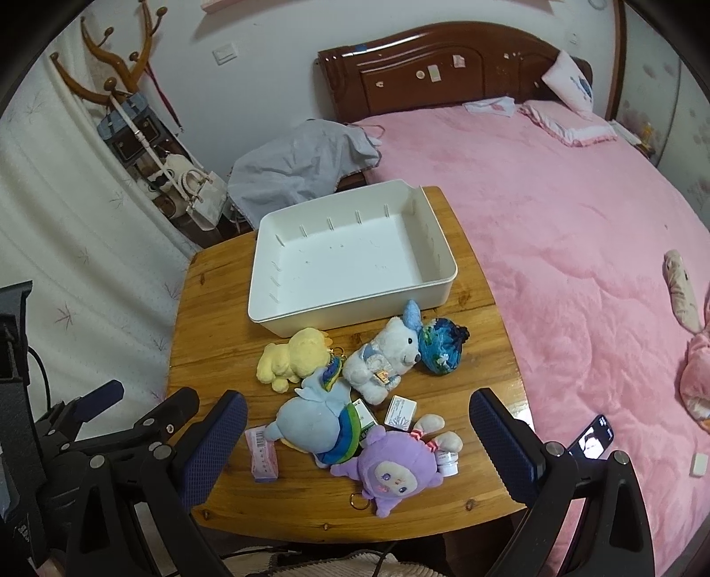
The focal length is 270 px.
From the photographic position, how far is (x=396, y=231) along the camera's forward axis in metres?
0.480

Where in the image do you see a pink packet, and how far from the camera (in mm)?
(263, 455), 334 mm

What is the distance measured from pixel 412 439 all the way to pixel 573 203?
893mm

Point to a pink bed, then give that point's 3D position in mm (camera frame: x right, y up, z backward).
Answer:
(555,222), at (565, 254, -606)

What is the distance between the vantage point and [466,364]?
1.194ft

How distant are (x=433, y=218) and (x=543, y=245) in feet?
1.341

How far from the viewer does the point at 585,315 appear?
0.486 meters

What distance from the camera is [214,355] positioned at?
1.398ft

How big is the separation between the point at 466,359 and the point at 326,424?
212 millimetres

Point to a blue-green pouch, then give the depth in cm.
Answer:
(442, 349), 34.1 cm

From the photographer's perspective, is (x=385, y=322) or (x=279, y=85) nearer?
(x=385, y=322)

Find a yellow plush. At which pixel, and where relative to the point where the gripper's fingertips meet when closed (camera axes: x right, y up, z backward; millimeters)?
(293,360), offset (-89, -30, -234)

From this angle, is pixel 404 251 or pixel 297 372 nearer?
pixel 297 372

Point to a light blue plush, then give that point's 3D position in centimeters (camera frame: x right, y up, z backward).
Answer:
(311, 422), at (-5.7, -13.5, -31.2)

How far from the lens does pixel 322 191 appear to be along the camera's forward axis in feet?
2.721

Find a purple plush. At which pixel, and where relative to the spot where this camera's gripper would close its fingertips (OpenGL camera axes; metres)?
(395, 471), offset (0.039, -0.136, -0.129)

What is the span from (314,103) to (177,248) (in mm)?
803

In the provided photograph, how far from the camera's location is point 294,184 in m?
0.797

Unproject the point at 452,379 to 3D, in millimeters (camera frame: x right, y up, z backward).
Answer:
(131, -94, -357)

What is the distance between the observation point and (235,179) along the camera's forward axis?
0.802 m

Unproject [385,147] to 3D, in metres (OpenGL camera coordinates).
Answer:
(0.093, 0.565, -0.822)

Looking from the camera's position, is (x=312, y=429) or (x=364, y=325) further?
(x=364, y=325)

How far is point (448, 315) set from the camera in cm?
40.1
